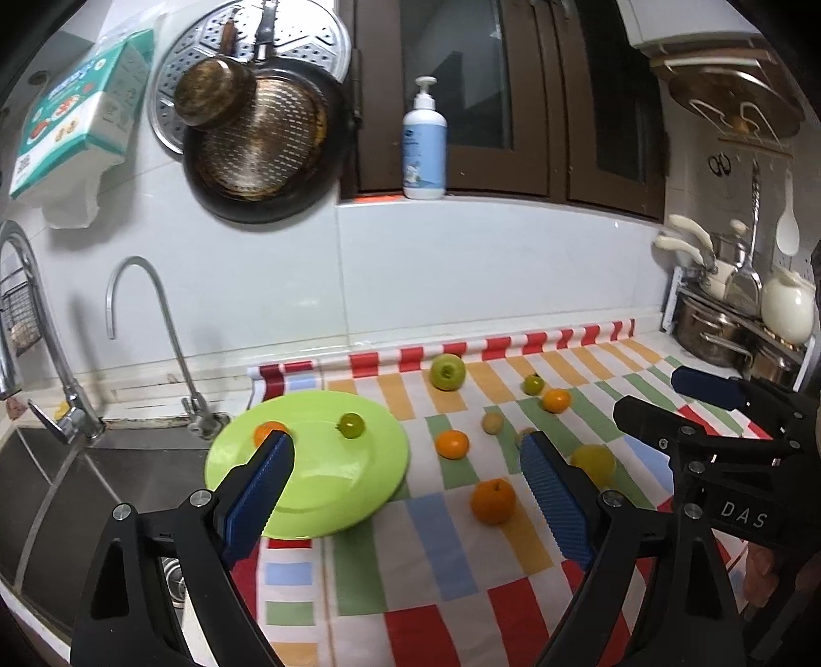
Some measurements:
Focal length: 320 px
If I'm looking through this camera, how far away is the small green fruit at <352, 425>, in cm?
33.5 centimeters

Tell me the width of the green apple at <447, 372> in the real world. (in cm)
5.0 centimeters

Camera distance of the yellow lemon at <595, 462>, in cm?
24.1 centimeters

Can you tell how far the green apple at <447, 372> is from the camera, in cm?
41.5 centimeters

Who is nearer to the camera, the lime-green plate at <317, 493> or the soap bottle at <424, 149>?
the lime-green plate

